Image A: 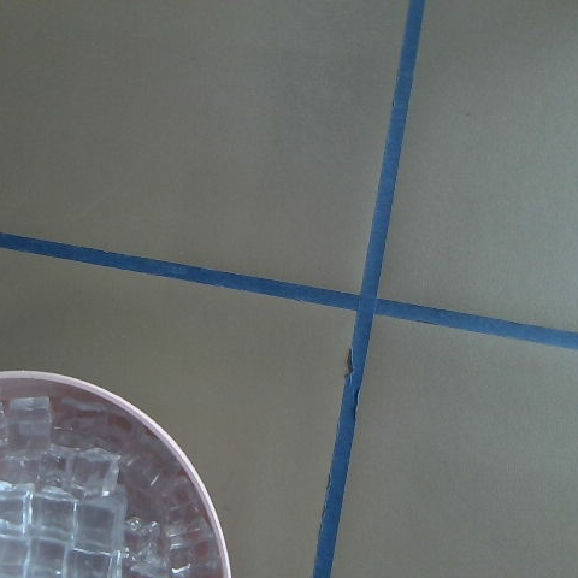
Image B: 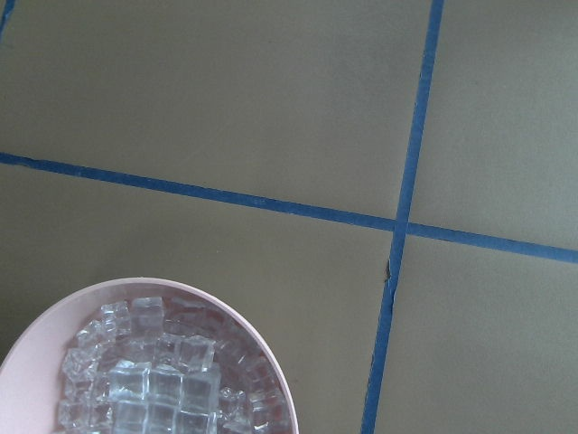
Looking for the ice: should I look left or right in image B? left
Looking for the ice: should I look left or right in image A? left
